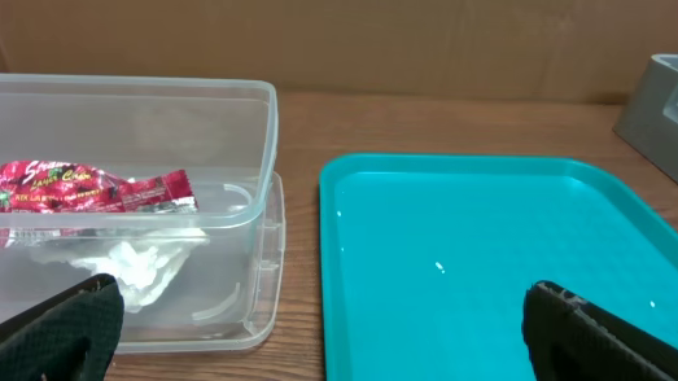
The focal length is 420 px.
> Report the distance the red wrapper at pixel <36, 187> lies ahead of the fingertips along the gripper's heading.
[A] 16.3 centimetres
[B] 9.6 centimetres
[C] 27.7 centimetres
A
> What is the lateral distance, with direction, from the gripper tips to the red wrapper at pixel <36, 187>?
[A] right 18.9 centimetres
[B] left 18.9 centimetres
B
> What side-to-side motion aligns the claw with the tray at pixel <451, 227>?
[A] right 10.8 centimetres
[B] left 10.8 centimetres
A
> Moving forward 18 centimetres along where it's aimed, does the hand stay short of the tray at pixel <451, 227>?
[A] Yes
[B] No
A
